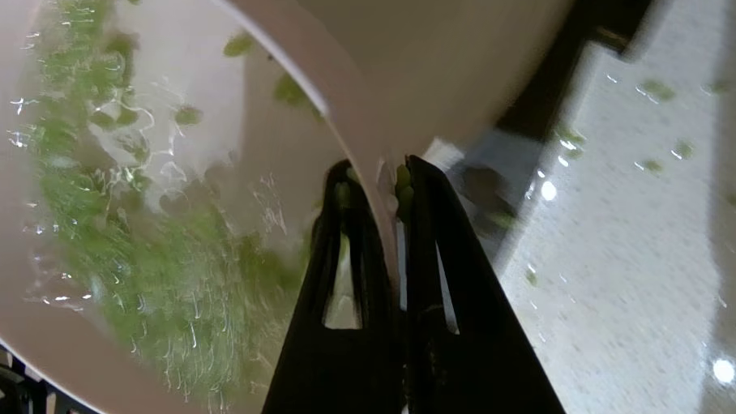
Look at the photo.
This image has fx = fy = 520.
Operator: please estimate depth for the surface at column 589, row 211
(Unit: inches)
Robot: 13.0 inches
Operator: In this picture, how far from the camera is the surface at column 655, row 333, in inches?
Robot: 13.7 inches
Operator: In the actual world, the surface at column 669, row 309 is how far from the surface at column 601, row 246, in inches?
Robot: 2.3 inches
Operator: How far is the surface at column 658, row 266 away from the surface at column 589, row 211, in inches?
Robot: 2.1 inches
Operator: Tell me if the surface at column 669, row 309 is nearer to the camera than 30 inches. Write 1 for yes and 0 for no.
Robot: 1
